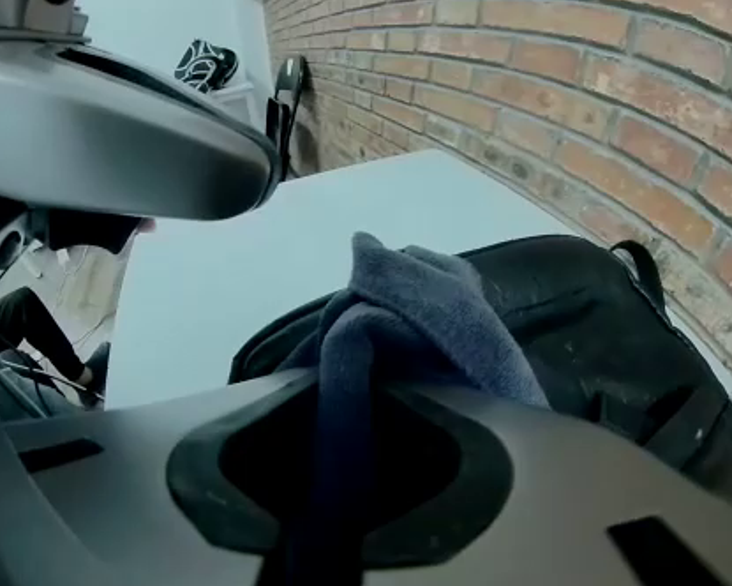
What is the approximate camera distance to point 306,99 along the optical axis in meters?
1.082

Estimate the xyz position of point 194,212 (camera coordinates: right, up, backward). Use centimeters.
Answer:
(-4.0, 1.7, -5.3)

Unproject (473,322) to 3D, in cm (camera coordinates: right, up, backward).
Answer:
(4.5, -1.3, -11.0)

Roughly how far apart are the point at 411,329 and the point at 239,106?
6.456ft

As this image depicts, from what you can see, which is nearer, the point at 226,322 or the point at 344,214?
the point at 226,322

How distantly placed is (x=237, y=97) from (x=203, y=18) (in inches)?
29.45

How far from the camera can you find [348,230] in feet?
1.092

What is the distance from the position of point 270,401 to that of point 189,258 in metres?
0.297

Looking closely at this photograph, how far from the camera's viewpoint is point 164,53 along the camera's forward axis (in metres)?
1.103

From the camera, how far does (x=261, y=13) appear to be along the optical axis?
44.71 inches

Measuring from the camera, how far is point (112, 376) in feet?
0.641

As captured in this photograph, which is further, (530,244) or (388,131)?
(388,131)

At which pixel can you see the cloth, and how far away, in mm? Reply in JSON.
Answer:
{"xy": [431, 308], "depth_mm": 109}

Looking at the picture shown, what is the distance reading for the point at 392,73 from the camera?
51.4cm

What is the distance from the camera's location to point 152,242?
0.312 metres

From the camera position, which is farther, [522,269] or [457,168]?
[457,168]

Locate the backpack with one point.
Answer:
(621, 322)

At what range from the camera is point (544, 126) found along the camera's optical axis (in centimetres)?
30.3

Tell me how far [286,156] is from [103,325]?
1469 millimetres
